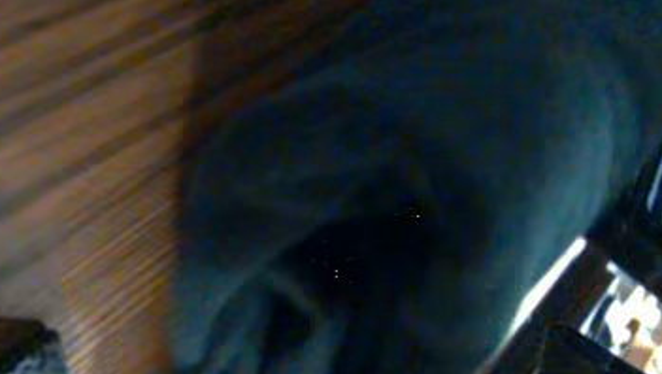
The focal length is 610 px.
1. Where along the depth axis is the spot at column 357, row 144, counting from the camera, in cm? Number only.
9.3
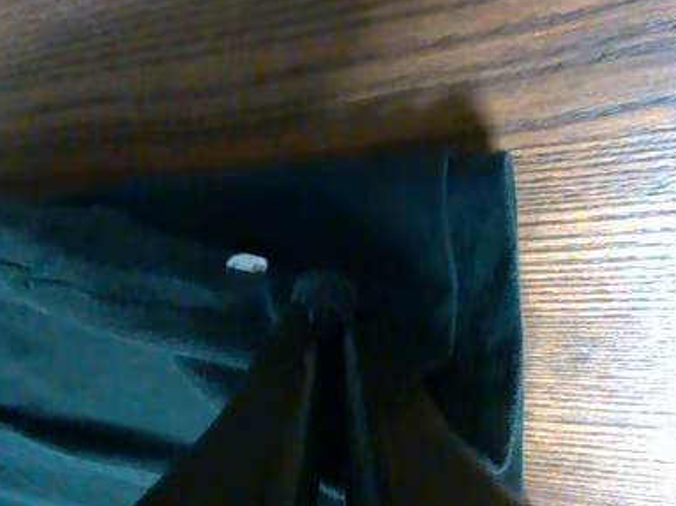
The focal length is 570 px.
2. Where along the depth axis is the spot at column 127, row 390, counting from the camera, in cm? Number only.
19.4
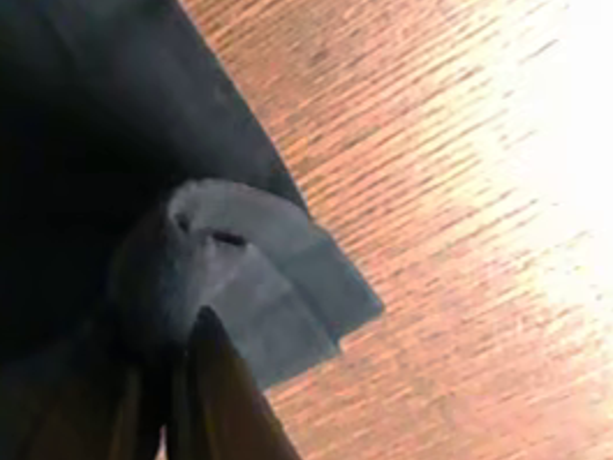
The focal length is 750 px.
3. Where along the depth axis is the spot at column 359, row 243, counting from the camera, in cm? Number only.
17.0
